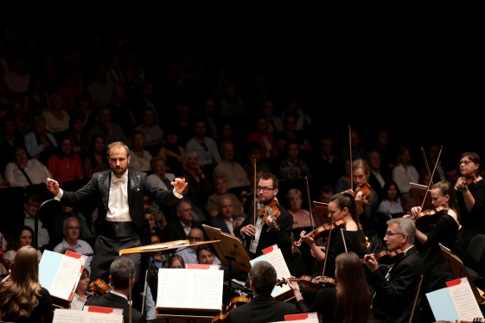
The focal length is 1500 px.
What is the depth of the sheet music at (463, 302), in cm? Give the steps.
Opposite edges: (458, 278), (470, 321)
Actual span ~ 28.9 cm
Span in the image = sqrt((470 - 458)**2 + (321 - 278)**2) = 45 px
Depth = focal length * actual span / span in the image = 1500 * 28.9 / 45 = 963.3 cm
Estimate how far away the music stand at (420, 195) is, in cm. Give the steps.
Opposite edges: (423, 184), (423, 209)
Actual span ~ 23.8 cm
Span in the image = 209 - 184 = 25 px
Depth = focal length * actual span / span in the image = 1500 * 23.8 / 25 = 1428.0 cm
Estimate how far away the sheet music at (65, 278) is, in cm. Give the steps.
Opposite edges: (74, 257), (60, 299)
Actual span ~ 30.6 cm
Span in the image = sqrt((74 - 60)**2 + (299 - 257)**2) = 44 px
Depth = focal length * actual span / span in the image = 1500 * 30.6 / 44 = 1043.2 cm
